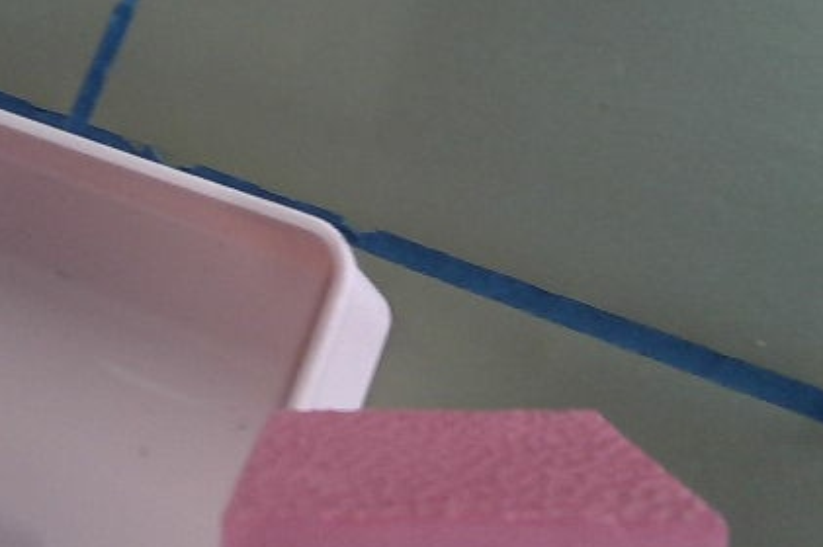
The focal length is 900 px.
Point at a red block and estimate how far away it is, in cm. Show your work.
Position in the image: (477, 538)
Endpoints: (225, 531), (726, 531)
Size in the image = 726 - 225 = 501 px
Physical size ≈ 4.2 cm
Depth = focal length * physical size / size in the image = 900 * 4.2 / 501 = 7.5 cm
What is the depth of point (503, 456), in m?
0.087
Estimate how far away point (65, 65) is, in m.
0.391
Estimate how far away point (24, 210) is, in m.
0.373
